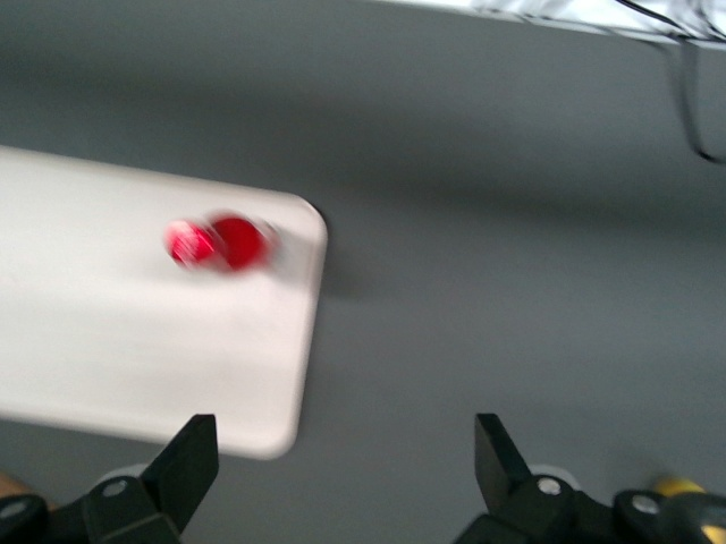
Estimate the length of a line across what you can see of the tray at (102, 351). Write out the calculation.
Real size ≈ 27.7 cm
Opposite edges: (125, 436), (167, 174)
Size in the image = √((167 − 125)² + (436 − 174)²) = 265 px
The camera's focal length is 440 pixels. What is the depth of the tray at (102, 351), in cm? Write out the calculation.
Depth = focal length × real size / size in the image = 440 × 27.7 / 265 = 46.0 cm
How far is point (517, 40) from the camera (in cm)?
44.9
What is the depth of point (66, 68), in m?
0.43
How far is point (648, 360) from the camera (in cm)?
47.2
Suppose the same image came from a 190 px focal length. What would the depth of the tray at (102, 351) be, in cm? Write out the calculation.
Depth = focal length × real size / size in the image = 190 × 27.7 / 265 = 19.9 cm
